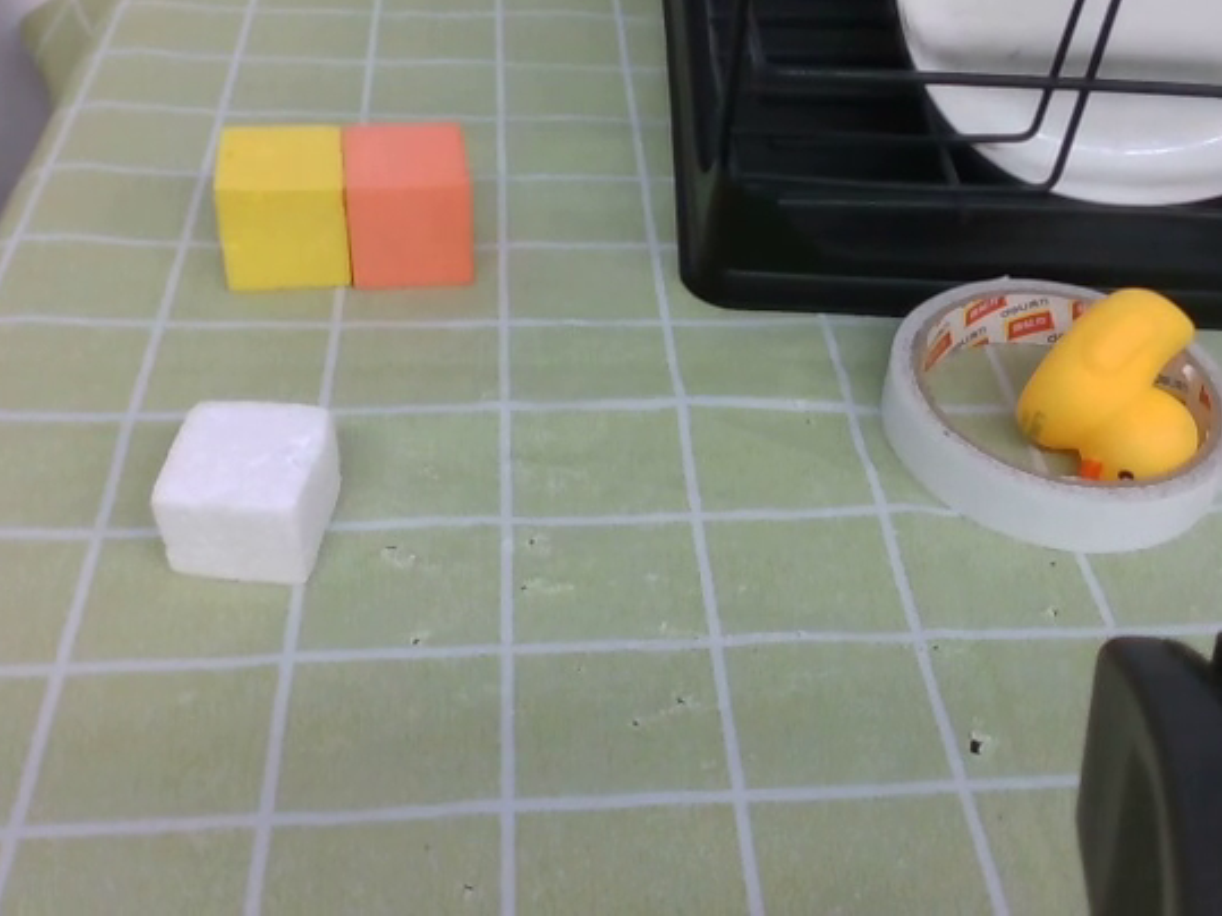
1. How much distance separates the camera from the white foam cube (metres)? Reply in plain English.
In this image, the depth of the white foam cube is roughly 0.328 meters.
2. Measure the width of the white foam cube from the image. (Unit: metres) Reply in plain English.
Edge to edge, the white foam cube spans 0.044 meters.
